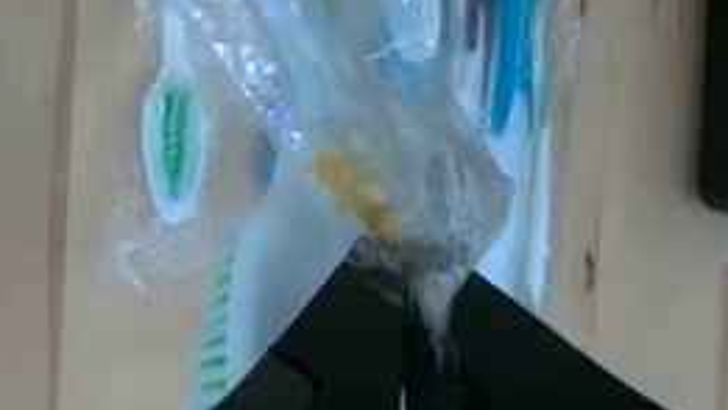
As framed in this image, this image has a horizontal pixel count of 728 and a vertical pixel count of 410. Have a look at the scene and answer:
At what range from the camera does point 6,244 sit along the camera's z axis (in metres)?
0.189

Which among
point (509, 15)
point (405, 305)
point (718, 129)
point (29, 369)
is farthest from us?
point (718, 129)

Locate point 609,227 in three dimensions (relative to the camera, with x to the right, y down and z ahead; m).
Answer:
(0.070, 0.006, 0.264)

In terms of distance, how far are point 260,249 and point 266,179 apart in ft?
0.054

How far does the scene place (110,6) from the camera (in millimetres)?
192

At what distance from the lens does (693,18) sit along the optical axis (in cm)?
27.0

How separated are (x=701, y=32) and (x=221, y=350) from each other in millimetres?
169

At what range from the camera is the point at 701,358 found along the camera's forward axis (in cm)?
28.6

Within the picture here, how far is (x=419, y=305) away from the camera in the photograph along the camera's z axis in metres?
0.088

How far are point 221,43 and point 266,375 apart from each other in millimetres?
144

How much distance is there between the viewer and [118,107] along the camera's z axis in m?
0.196

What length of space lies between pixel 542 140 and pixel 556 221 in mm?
30

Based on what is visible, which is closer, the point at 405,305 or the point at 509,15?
the point at 405,305

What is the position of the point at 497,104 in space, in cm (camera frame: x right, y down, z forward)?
(3.2, -2.5, 22.1)

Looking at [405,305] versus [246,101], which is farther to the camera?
[246,101]

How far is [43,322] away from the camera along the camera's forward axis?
0.194 m

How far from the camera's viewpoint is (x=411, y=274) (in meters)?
0.094

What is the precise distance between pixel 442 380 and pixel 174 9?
5.49 inches

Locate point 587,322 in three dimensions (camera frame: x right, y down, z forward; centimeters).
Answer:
(6.3, 3.2, 26.4)

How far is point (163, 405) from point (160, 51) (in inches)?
3.17

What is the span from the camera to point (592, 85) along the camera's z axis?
10.07 inches

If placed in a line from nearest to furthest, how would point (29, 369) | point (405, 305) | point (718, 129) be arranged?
point (405, 305)
point (29, 369)
point (718, 129)

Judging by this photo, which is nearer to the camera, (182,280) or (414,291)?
(414,291)
